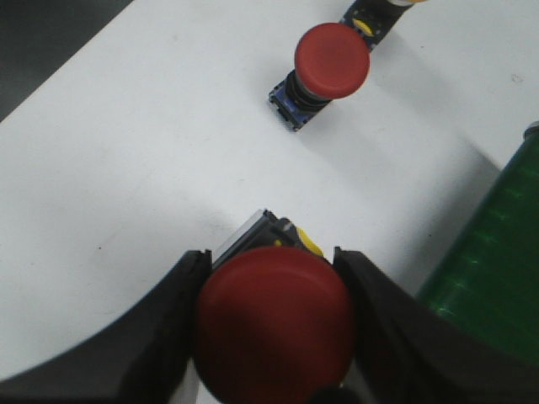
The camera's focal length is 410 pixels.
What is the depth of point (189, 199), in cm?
25.7
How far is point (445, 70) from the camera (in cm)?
30.1
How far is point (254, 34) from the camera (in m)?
0.28
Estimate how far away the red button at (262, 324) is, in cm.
9.7
